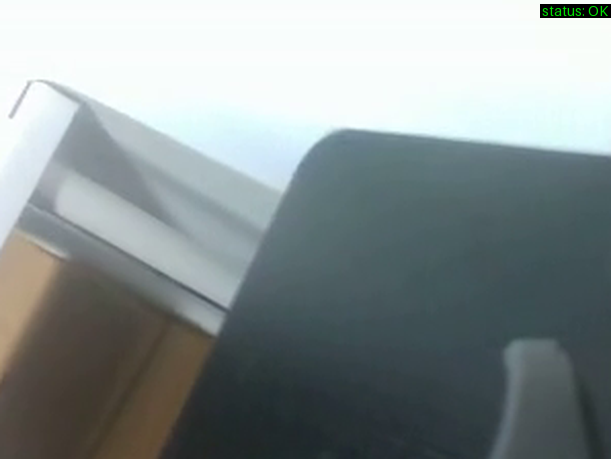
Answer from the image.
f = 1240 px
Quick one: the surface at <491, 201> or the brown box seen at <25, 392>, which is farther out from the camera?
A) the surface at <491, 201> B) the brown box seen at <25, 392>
B
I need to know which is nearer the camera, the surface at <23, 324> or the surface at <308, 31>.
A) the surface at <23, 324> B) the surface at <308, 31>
B
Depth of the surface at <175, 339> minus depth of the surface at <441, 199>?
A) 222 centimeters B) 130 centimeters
B
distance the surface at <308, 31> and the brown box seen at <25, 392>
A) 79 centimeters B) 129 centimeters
B
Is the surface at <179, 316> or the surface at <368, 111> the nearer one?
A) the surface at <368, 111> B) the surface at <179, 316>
A
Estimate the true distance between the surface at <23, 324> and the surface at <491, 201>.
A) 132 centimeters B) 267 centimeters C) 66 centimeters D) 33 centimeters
A
